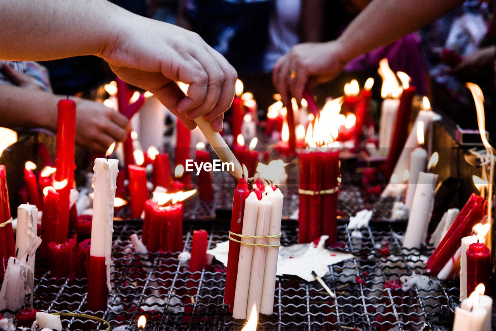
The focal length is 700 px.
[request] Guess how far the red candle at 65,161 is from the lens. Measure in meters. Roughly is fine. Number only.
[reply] 0.75
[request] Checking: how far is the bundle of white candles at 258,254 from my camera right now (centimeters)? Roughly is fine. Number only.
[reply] 65
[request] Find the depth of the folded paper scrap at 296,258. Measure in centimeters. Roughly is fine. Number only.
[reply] 79
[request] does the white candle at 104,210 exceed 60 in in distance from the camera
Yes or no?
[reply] no
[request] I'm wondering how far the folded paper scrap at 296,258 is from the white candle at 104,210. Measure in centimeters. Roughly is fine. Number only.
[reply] 23
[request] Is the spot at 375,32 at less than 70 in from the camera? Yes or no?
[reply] yes
